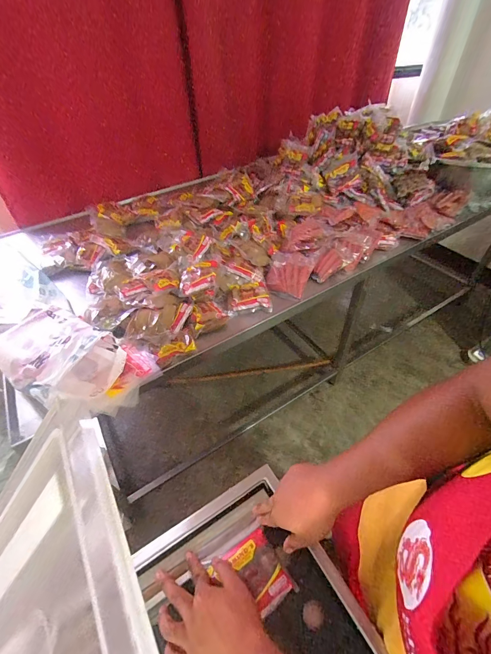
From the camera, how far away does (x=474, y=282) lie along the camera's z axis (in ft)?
7.57

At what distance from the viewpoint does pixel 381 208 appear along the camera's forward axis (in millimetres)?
1210

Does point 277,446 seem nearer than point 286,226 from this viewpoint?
No

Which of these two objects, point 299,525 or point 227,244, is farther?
point 227,244

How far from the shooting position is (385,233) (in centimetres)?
118.5

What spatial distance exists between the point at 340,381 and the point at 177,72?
5.179ft

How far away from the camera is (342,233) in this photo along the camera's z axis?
109.9 cm

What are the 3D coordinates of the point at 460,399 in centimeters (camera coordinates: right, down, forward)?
(28.0, 9.5, 39.7)

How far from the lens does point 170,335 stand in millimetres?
829

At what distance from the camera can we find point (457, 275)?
2.30 m

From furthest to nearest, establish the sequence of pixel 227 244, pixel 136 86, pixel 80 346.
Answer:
1. pixel 136 86
2. pixel 227 244
3. pixel 80 346

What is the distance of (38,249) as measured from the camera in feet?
3.97

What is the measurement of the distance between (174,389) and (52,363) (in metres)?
1.00

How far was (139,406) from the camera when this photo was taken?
1542 mm

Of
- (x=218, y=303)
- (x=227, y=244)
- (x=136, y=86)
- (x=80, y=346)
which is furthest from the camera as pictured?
(x=136, y=86)

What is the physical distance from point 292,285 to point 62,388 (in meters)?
0.68

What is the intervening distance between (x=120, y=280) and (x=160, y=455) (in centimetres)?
92.3

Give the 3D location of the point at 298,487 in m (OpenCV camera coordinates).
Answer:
(0.083, 0.252, 0.480)

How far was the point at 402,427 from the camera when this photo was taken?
439 mm

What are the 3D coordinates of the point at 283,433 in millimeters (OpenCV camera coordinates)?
(189, 535, 1528)

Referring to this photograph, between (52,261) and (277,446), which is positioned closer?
(52,261)

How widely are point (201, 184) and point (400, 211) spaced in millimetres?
951

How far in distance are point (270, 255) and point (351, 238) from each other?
0.993 feet
